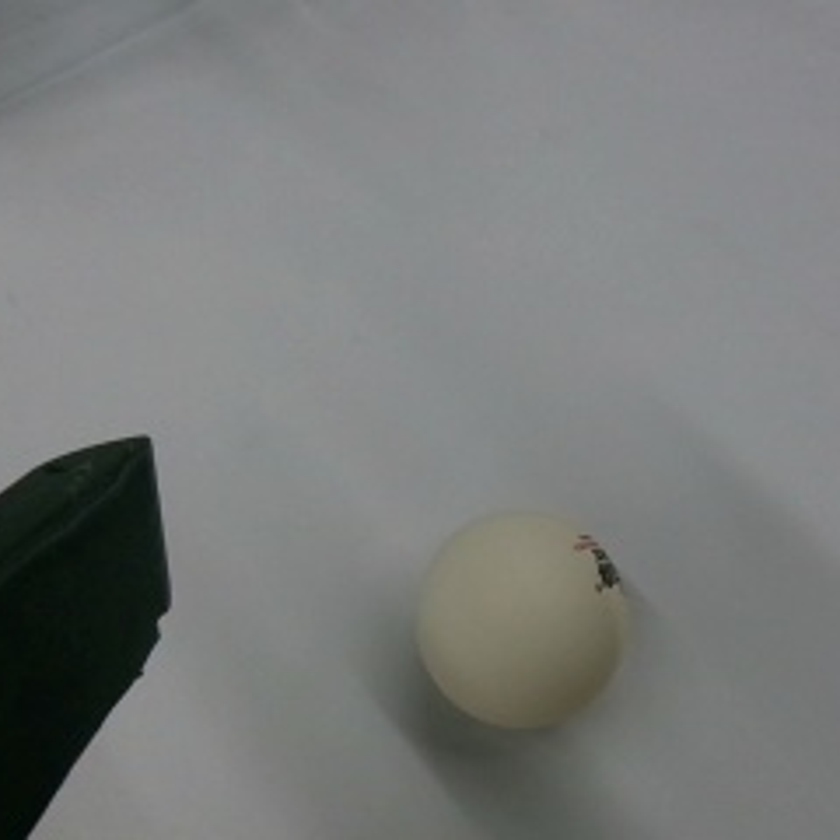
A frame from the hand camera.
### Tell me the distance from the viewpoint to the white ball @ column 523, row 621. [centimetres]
The white ball @ column 523, row 621 sits about 12.9 cm away.

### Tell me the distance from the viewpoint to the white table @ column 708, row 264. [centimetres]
The white table @ column 708, row 264 sits about 21.3 cm away.

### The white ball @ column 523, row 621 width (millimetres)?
I'd say 37 mm.

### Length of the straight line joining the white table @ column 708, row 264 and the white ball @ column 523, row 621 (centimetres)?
The distance is about 12.9 cm.

